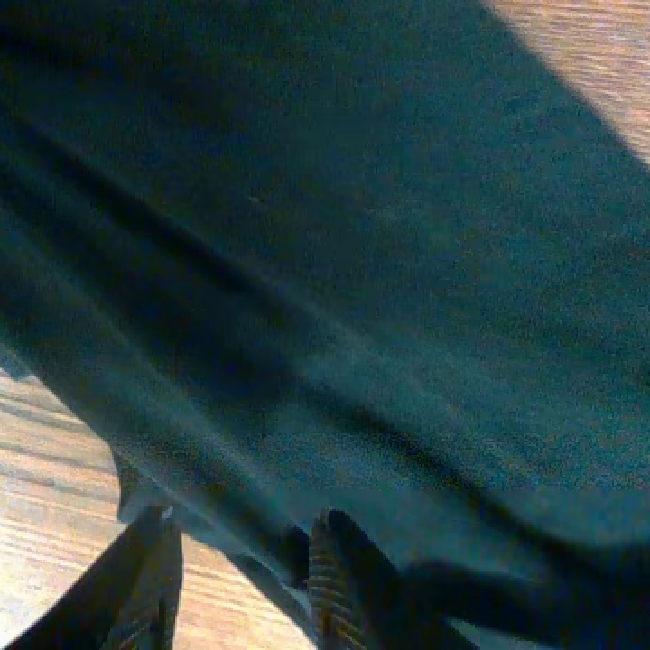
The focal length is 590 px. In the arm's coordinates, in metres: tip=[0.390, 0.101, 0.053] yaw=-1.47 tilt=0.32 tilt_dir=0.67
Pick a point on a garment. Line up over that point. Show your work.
Garment: pixel (278, 217)
Where the gripper would land: (283, 427)
Error right in the picture ≈ -0.002 m
Error up in the picture ≈ 0.052 m
Picture right, in the arm's axes = (cos(yaw), sin(yaw)) = (cos(-1.47), sin(-1.47)) = (0.101, -0.995)
Picture up, in the arm's axes = (-sin(yaw), cos(yaw)) = (0.995, 0.101)
Move = error right * picture right + error up * picture up = -0.002 * (0.101, -0.995) + 0.052 * (0.995, 0.101) = (0.052, 0.007) m
Target = tip + move = (0.390, 0.101) + (0.052, 0.007) = (0.442, 0.108) m
Distance to move = sqrt(0.052^2 + 0.007^2) = 0.052 m
Lined up to begin with (within 0.02 m)? 0.052 >= 0.02, so no
